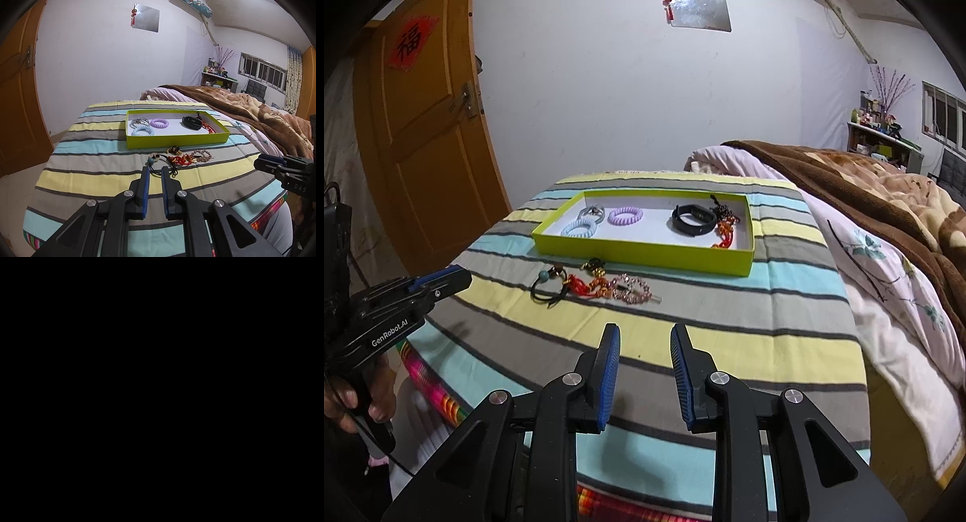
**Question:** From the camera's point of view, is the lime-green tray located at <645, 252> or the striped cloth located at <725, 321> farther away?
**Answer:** The lime-green tray

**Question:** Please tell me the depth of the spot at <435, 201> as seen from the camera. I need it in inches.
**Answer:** About 37.0 in

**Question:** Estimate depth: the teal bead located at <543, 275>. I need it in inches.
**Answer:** About 11.1 in

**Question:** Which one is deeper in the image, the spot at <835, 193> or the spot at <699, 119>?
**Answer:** The spot at <699, 119>

